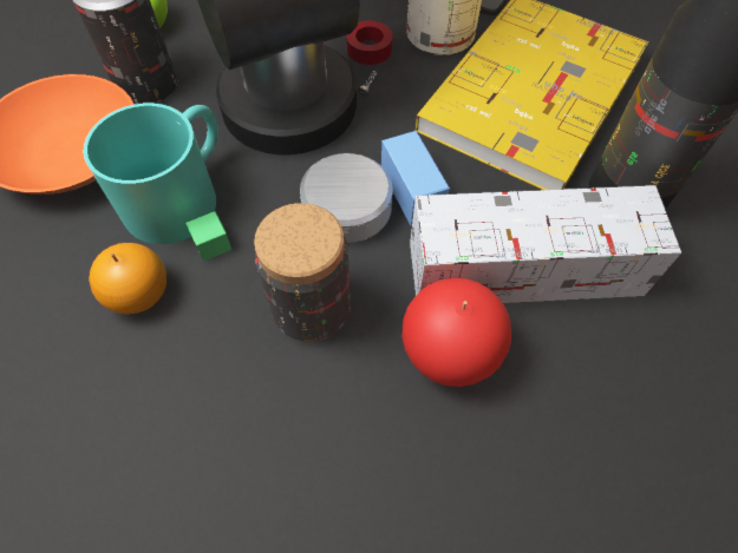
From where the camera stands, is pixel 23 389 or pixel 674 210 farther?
pixel 674 210

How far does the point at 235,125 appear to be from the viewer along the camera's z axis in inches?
22.94

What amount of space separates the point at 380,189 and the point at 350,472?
0.246m

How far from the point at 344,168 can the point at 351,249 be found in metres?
0.076

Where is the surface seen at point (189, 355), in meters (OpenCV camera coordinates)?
(-0.149, 0.066, 0.488)

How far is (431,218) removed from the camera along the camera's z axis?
0.470 metres

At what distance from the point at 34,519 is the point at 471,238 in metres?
0.384

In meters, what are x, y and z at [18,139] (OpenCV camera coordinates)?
(-0.354, -0.138, 0.593)

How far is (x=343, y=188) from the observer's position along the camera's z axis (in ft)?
1.749

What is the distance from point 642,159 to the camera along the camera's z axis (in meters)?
0.492

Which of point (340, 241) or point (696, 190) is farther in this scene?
point (696, 190)

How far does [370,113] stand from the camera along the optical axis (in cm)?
62.9

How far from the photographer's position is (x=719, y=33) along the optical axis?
15.40 inches

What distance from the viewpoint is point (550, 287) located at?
0.492 meters

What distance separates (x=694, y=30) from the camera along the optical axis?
1.317 feet

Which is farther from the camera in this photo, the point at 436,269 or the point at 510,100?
the point at 510,100

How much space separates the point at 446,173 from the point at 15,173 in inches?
16.57
